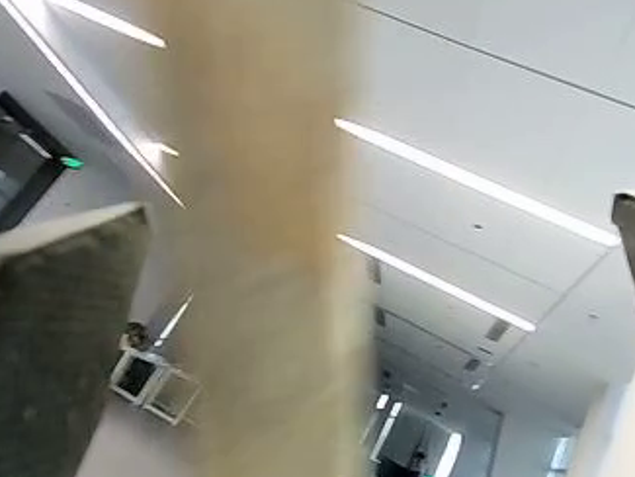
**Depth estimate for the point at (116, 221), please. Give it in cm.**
Approximately 9 centimeters

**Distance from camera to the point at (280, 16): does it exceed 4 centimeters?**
Yes

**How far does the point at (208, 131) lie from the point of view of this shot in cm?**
Approximately 7 centimeters

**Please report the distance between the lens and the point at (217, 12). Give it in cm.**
Approximately 7 centimeters

